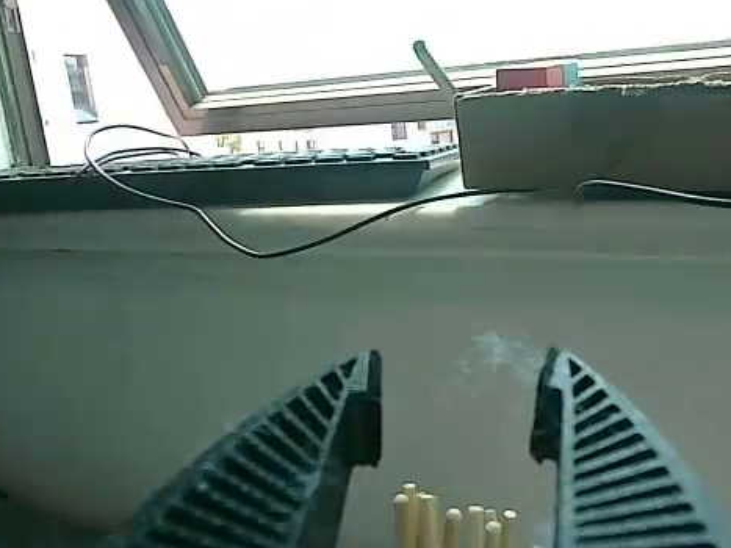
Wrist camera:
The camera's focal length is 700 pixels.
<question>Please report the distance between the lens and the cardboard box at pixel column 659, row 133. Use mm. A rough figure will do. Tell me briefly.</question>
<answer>I'd say 306 mm.</answer>
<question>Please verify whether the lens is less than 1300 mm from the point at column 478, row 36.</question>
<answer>yes</answer>
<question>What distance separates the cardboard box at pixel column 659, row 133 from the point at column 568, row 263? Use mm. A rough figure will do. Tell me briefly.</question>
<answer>Somewhere around 85 mm.</answer>
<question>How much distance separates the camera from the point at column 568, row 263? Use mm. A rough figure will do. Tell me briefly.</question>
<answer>It's 362 mm away.</answer>
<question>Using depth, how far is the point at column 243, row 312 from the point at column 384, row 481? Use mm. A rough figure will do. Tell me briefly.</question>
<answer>Approximately 146 mm.</answer>
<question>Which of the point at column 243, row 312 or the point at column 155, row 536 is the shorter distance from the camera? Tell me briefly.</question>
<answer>Should be the point at column 155, row 536.</answer>
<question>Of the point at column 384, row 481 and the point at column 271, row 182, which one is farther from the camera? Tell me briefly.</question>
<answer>The point at column 384, row 481 is farther.</answer>
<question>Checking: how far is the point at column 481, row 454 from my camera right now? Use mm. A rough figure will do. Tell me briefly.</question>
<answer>Maybe 436 mm.</answer>
